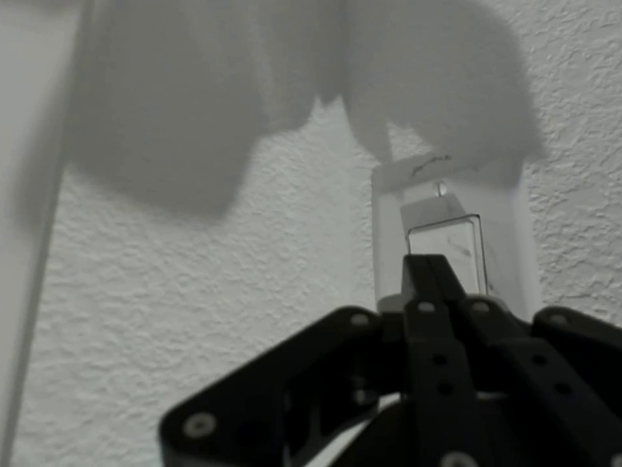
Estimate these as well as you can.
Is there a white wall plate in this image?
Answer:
Yes.
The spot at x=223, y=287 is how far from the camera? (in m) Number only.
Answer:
0.181
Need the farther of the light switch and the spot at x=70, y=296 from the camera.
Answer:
light switch
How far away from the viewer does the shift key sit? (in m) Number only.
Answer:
Not in this picture.
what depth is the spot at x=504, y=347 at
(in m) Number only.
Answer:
0.099
